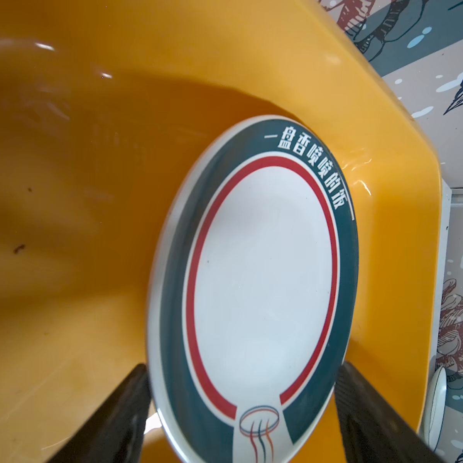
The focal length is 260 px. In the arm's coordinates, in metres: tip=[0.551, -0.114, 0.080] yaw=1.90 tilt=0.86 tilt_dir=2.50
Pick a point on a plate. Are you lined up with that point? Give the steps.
Plate: at (253, 286)
Spot straight below the gripper: (194, 348)
Error right in the image ≈ 0.045 m
Error up in the image ≈ 0.017 m
Image right, in the arm's axes = (cos(yaw), sin(yaw)) = (cos(1.90), sin(1.90)) = (-0.323, 0.946)
Image up, in the arm's axes = (-sin(yaw), cos(yaw)) = (-0.946, -0.323)
Move = error right * image right + error up * image up = 0.045 * (-0.323, 0.946) + 0.017 * (-0.946, -0.323) = (-0.031, 0.037) m
Goal = tip + move = (0.551, -0.114) + (-0.031, 0.037) = (0.520, -0.077) m
Distance to move = sqrt((-0.031)^2 + 0.037^2) = 0.048 m
Lined up (within 0.02 m)? 0.048 >= 0.02, so no
